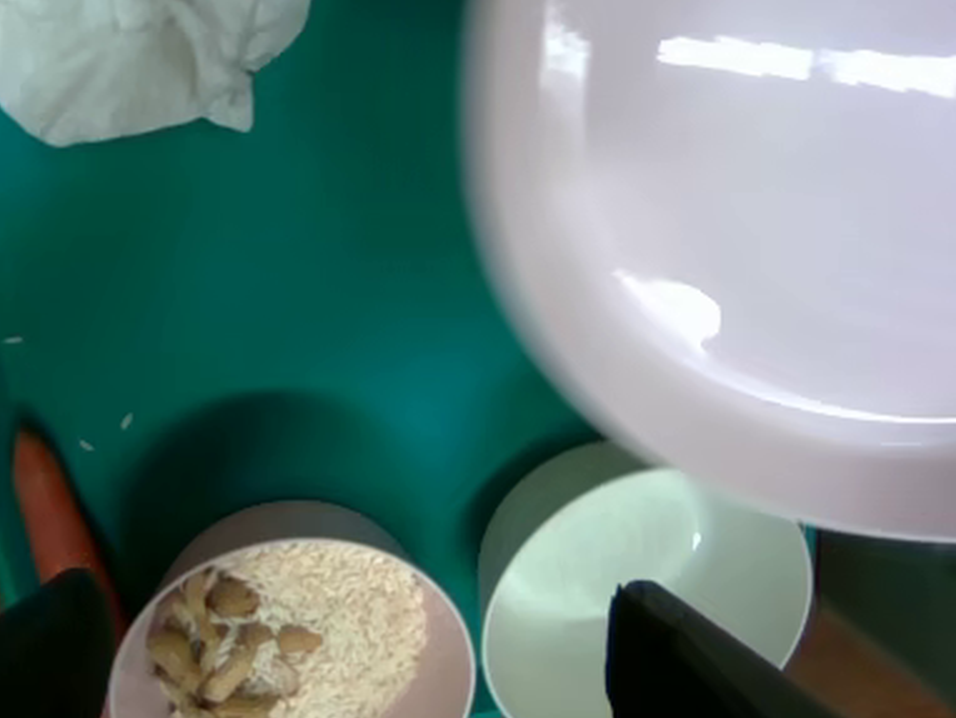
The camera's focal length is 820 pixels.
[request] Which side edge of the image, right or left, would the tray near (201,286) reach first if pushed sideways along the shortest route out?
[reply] Left
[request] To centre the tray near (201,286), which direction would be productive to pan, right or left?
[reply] Left
